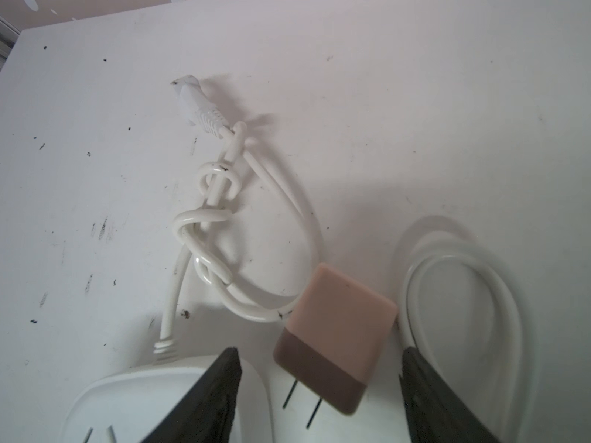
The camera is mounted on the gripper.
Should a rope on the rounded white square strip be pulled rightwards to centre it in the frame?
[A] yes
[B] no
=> A
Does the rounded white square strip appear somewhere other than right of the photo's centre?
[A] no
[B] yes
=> B
